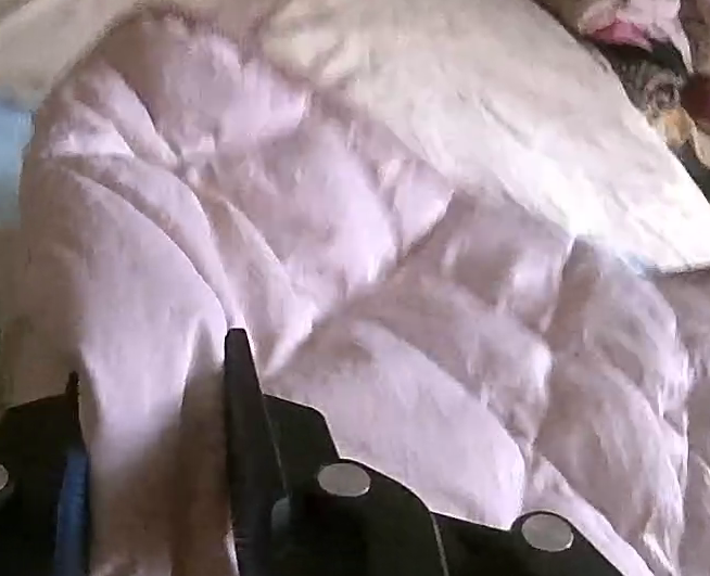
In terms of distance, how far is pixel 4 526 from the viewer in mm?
67

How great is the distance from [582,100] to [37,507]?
1.153m

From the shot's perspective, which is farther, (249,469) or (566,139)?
(566,139)

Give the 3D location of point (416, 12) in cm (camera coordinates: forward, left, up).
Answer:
(98.6, -11.3, 42.1)

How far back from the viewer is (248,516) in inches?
3.01

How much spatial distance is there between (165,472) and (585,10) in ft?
5.562

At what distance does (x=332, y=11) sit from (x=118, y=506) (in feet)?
2.653

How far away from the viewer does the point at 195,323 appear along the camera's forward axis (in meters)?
0.107

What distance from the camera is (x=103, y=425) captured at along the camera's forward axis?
0.089 meters

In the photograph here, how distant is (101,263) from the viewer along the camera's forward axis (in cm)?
10.4

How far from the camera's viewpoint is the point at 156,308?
103mm

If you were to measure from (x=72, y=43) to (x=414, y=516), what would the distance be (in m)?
0.500

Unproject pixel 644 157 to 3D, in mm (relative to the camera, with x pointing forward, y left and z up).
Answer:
(1013, -486, 188)

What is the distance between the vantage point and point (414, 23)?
0.935 meters

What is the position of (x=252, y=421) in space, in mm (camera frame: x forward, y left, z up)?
(90, 13, -18)

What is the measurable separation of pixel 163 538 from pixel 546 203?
0.632 metres

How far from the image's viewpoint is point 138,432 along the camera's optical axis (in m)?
0.092

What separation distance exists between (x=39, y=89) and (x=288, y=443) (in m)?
0.399

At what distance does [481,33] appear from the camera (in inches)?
42.84
